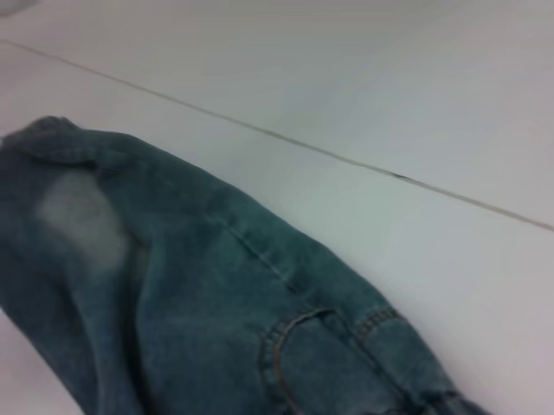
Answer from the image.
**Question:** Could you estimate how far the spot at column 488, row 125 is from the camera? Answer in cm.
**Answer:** ~47.4 centimetres.

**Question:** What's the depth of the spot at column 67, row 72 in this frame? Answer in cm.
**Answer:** ~64.8 centimetres.

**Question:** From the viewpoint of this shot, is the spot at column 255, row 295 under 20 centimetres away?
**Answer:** Nope.

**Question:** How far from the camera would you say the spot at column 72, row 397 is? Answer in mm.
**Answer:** ~320 millimetres.

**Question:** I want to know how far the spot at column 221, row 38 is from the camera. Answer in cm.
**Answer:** ~67.4 centimetres.

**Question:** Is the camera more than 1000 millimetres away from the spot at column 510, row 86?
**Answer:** Nope.

